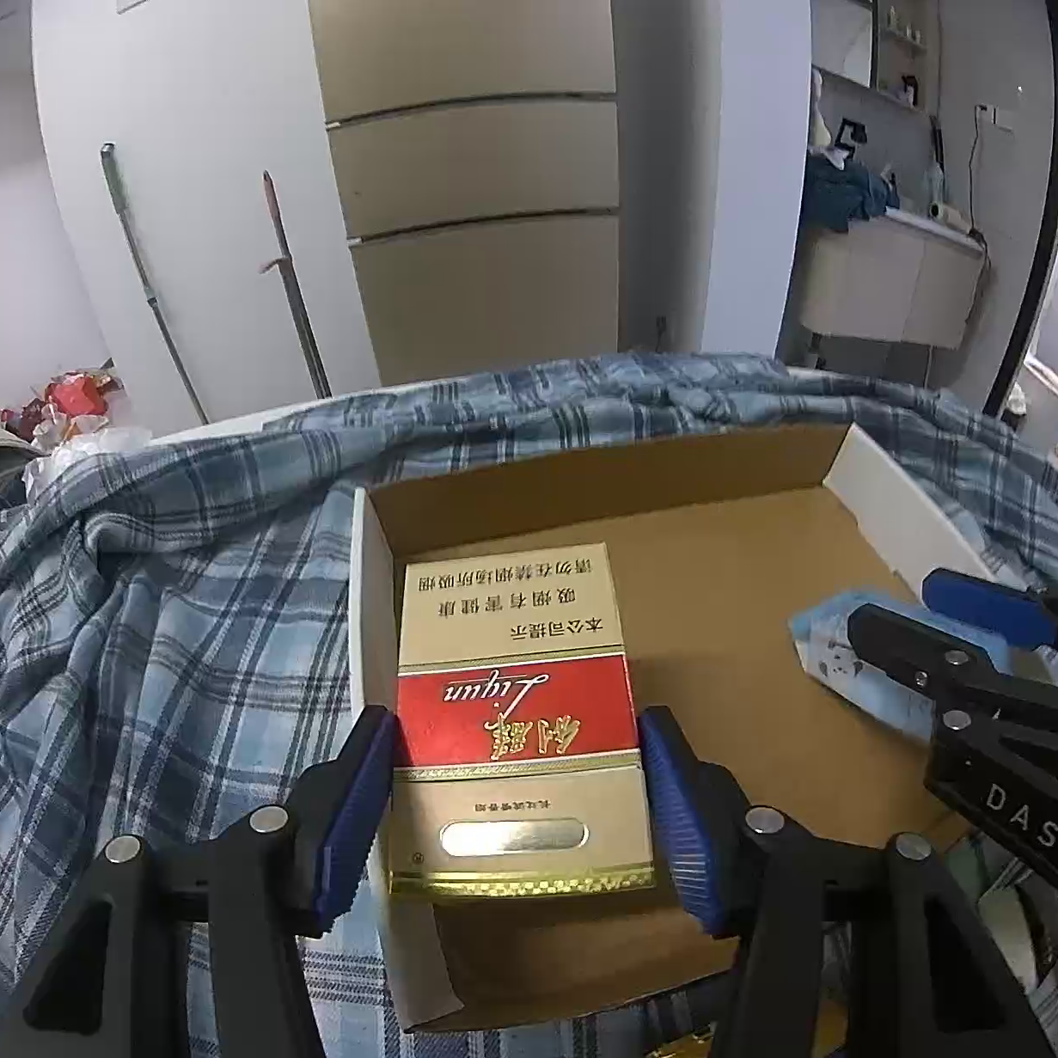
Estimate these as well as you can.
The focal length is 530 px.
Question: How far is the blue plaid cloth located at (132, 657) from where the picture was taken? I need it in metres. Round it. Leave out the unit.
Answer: 0.18

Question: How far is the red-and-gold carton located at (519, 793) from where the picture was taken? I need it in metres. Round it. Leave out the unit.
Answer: 0.10

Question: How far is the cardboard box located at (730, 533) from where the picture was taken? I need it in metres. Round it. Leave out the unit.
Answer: 0.23

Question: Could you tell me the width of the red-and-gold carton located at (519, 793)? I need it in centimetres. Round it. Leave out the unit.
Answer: 5

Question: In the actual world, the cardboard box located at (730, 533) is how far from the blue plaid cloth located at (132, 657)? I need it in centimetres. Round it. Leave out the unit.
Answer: 27

